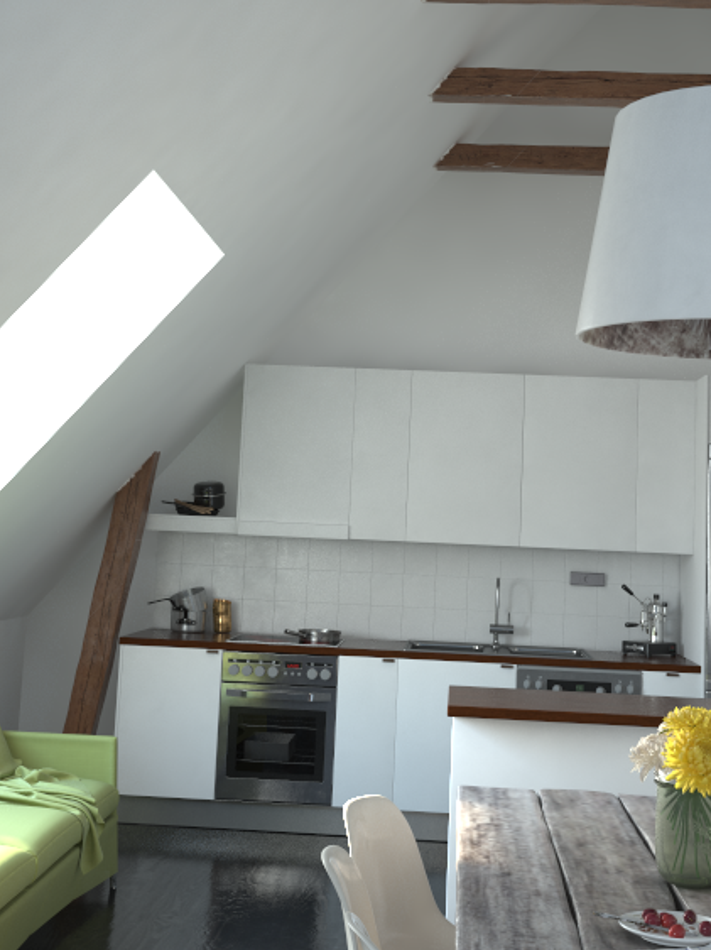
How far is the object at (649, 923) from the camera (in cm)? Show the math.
Endpoints: (600, 916), (710, 921)
Real span ≈ 20.7 cm
Apparent span = sqrt((710 - 600)^2 + (921 - 916)^2) = 110 px
Focal length ≈ 1500 px
Depth = focal length * real span / apparent span = 1500 * 20.7 / 110 = 282.3 cm
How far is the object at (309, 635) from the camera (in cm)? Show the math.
Endpoints: (283, 632), (341, 635)
Real span ≈ 30.8 cm
Apparent span = sqrt((341 - 283)^2 + (635 - 632)^2) = 58 px
Depth = focal length * real span / apparent span = 1500 * 30.8 / 58 = 796.6 cm
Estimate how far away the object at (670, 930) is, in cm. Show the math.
Endpoints: (637, 924), (696, 933)
Real span ≈ 11.0 cm
Apparent span = sqrt((696 - 637)^2 + (933 - 924)^2) = 60 px
Depth = focal length * real span / apparent span = 1500 * 11.0 / 60 = 275.0 cm
